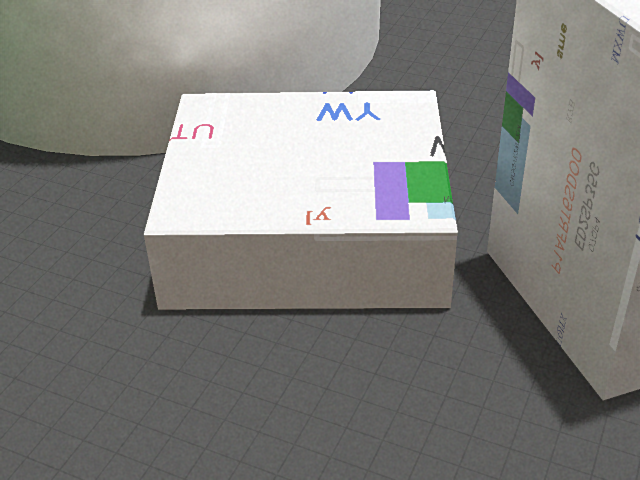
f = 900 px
Can you tell if the box @ (304, 203) is more than 4 inches away from the camera? Write 1 for yes and 0 for no. 1
Tell me if point (263, 167) is nearer to the camera than 6 inches. Write 1 for yes and 0 for no. 0
From the camera, how far is point (485, 200)? [inches] 11.7 inches
Point (395, 79) and the box @ (304, 203): distance? [inches] 5.1 inches
How far does point (485, 200) sit from point (80, 29)? [inches] 5.6 inches
How much more distant than point (418, 238) is point (80, 29)? [inches] 2.0 inches
What is the direct line distance between point (167, 252) and point (418, 238)? [inches] 2.7 inches
Point (431, 372) is less than 3.9 inches from camera, true? Write 1 for yes and 0 for no. 0
